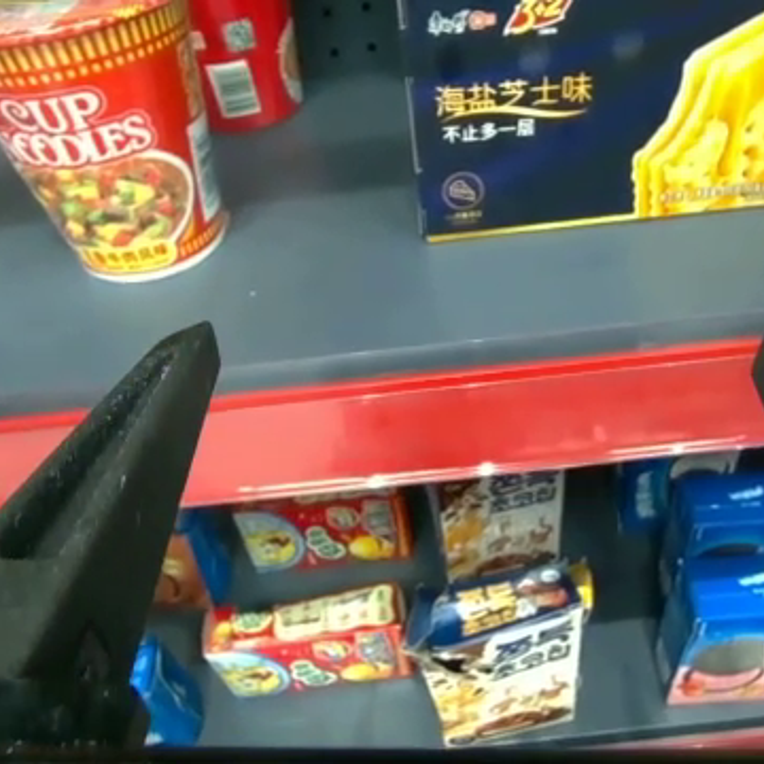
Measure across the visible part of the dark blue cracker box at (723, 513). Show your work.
Actual size: about 6.3 cm
Opposite edges: (713, 476), (736, 555)
Size in pixels = sqrt((736 - 713)^2 + (555 - 476)^2) = 82 px
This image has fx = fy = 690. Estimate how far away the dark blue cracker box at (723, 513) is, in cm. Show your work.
Depth = focal length * actual size / size in pixels = 690 * 6.3 / 82 = 53.0 cm
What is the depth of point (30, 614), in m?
0.070
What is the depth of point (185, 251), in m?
0.302
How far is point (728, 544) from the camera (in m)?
0.530
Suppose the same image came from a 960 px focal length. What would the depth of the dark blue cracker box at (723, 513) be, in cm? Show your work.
Depth = focal length * actual size / size in pixels = 960 * 6.3 / 82 = 73.8 cm
